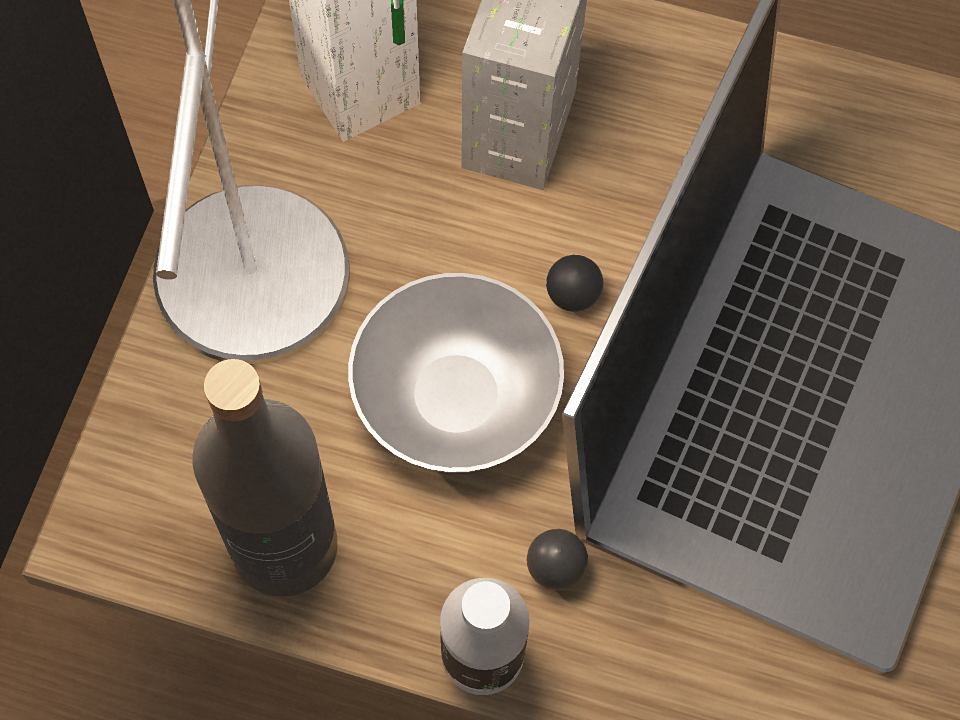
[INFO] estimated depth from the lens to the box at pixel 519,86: 116.6 cm
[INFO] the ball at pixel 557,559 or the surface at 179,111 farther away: the ball at pixel 557,559
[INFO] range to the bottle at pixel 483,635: 103.6 cm
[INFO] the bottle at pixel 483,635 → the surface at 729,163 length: 37.8 cm
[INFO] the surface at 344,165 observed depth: 129.8 cm
